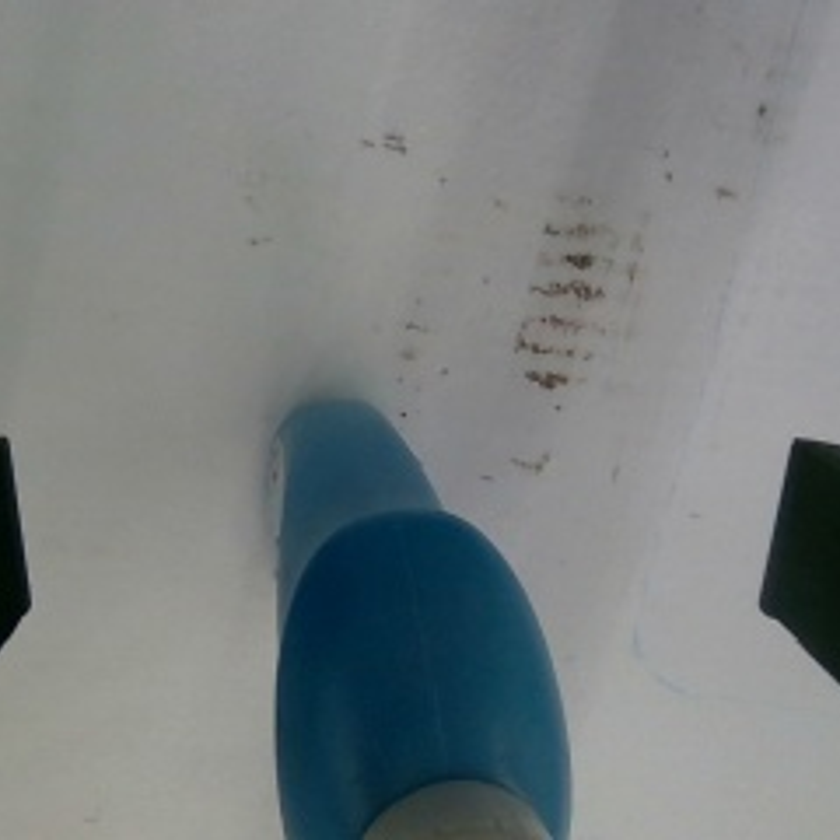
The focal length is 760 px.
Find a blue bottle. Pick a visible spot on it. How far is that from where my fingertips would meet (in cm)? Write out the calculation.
Where the fingertips would meet: pixel (381, 463), depth ≈ 11.2 cm
Blue bottle: pixel (421, 743), depth ≈ 11.8 cm
Ahead = object depth − fingertip depth = 11.8 − 11.2 = 0.6 cm
Right of the fingertips ≈ 0.7 cm
Down from the fingertips ≈ 4.4 cm
Distance = √(ahead² + right² + down²) = √(0.6² + 0.7² + 4.4²) = 4.5 cm
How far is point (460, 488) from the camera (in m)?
0.29
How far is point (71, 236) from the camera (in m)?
0.26
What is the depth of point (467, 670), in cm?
12.3
